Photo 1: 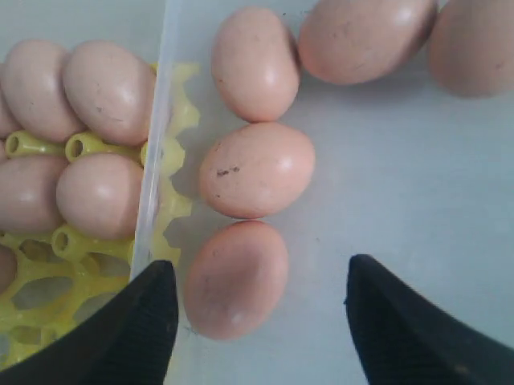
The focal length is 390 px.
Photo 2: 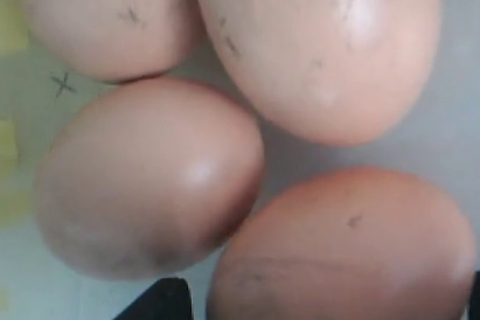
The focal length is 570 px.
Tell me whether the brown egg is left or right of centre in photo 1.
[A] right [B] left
B
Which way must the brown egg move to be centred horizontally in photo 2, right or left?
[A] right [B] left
A
